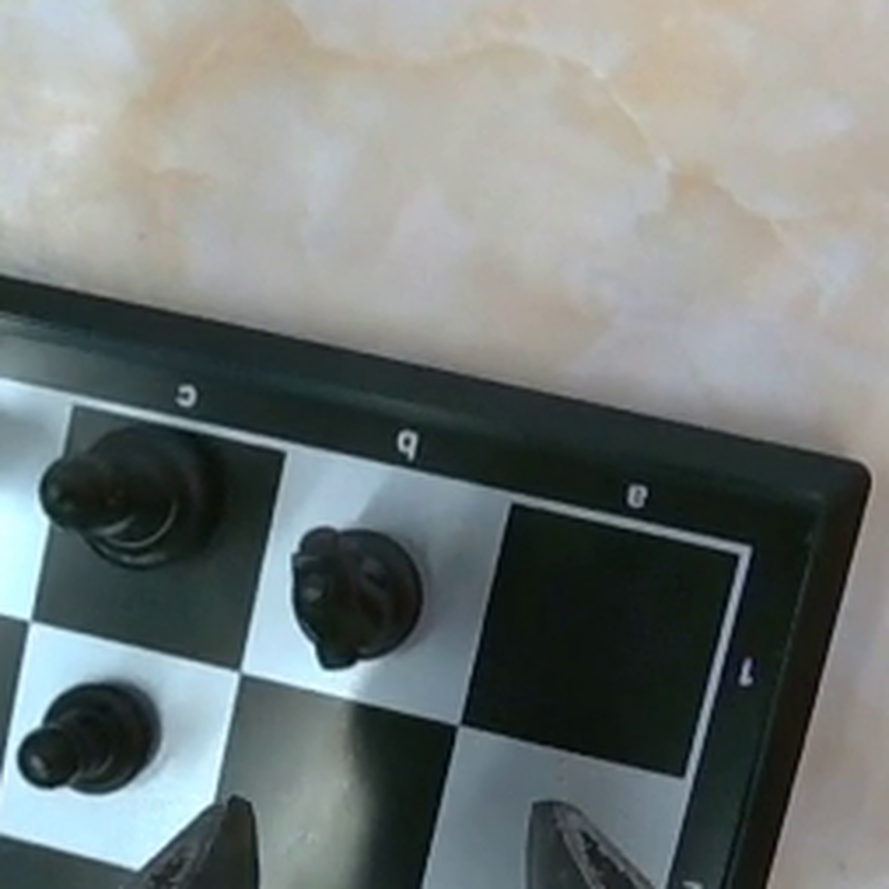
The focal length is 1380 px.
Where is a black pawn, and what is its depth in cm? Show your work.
Position in the image: (96, 740)
Endpoints: (89, 684), (89, 792)
Size in pixels = 792 - 684 = 108 px
Physical size: about 1.5 cm
Distance from the camera = focal length * physical size / size in pixels = 1380 * 1.5 / 108 = 19.2 cm
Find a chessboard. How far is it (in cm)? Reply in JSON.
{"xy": [593, 617], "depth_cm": 18.7}
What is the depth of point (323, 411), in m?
0.188
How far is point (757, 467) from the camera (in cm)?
18.3
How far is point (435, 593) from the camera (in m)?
0.189
